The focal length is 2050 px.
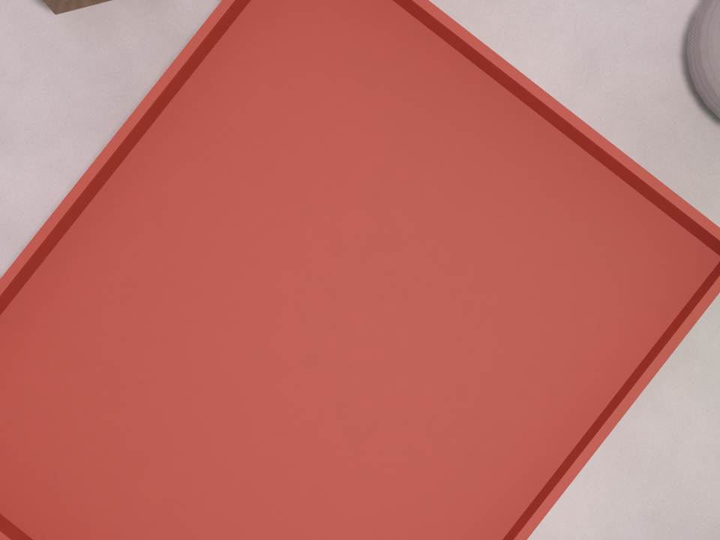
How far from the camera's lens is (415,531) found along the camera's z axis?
2.247 ft

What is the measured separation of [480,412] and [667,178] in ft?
0.333

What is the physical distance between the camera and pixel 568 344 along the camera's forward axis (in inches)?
27.07

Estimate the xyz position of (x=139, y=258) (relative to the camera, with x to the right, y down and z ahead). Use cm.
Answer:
(-7.4, -0.4, 68.9)

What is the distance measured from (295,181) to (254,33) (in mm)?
52

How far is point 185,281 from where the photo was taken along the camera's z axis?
689 millimetres

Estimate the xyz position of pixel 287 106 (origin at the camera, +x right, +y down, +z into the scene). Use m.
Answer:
(-0.024, -0.055, 0.691)

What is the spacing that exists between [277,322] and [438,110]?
89 millimetres

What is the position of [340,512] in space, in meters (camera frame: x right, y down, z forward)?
(-0.006, 0.081, 0.685)

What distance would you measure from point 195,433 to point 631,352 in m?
0.149

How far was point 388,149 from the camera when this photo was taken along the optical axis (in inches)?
27.18

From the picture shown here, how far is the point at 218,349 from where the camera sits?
27.07 inches

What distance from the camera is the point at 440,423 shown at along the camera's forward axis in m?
0.686

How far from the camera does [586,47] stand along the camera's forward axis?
69.5cm

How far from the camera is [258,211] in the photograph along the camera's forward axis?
0.690 metres

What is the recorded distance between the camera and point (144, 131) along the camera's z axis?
68.7 centimetres

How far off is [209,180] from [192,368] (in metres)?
0.063

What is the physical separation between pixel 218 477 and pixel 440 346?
8.6 centimetres
